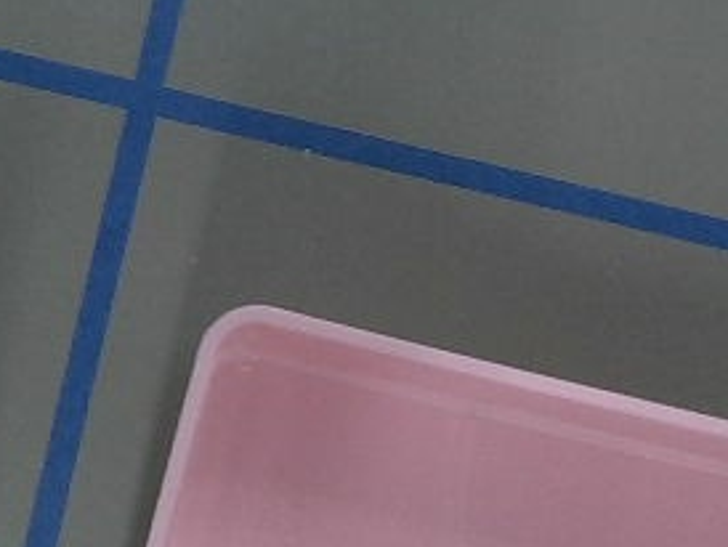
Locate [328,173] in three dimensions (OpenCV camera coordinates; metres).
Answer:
(-0.012, -0.033, 0.414)

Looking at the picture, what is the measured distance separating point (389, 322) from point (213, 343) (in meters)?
0.124

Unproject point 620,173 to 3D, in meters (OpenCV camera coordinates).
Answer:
(0.086, -0.034, 0.435)

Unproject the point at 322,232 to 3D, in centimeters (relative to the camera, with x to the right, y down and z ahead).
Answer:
(-1.4, -1.4, 41.3)

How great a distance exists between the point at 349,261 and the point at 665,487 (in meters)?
0.128

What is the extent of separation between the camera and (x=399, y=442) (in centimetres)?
41.1

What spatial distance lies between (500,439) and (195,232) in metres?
0.121

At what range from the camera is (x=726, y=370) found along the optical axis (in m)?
0.439

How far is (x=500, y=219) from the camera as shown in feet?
1.396

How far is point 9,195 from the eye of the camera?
392mm

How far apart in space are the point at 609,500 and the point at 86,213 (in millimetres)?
197

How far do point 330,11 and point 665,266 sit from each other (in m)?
0.143

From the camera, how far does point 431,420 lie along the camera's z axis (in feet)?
1.355

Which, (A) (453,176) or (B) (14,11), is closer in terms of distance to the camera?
(B) (14,11)

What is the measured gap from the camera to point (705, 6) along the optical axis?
445mm

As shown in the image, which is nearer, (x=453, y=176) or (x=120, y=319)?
(x=120, y=319)

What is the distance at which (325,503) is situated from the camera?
1.329ft

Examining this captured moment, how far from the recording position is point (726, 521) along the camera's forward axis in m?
0.432

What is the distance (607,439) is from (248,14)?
185mm

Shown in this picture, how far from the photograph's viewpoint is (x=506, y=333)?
424 millimetres
